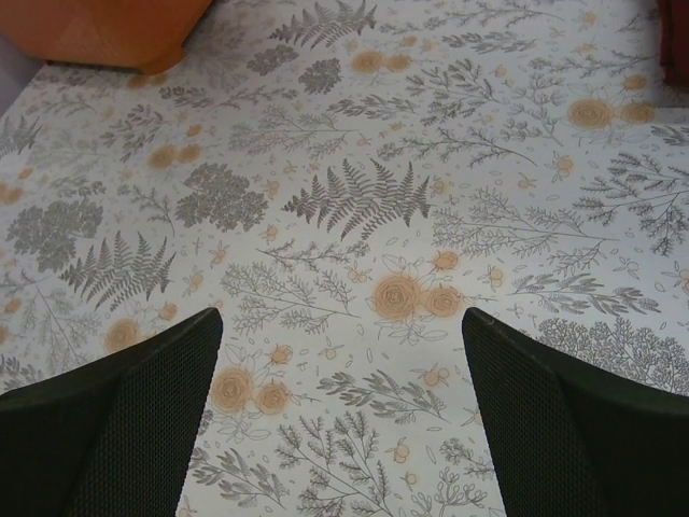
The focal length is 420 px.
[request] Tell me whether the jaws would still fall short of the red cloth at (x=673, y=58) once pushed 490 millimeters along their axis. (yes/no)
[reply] no
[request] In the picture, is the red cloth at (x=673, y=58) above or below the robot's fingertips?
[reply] above
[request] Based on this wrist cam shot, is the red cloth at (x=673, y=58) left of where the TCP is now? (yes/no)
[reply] no
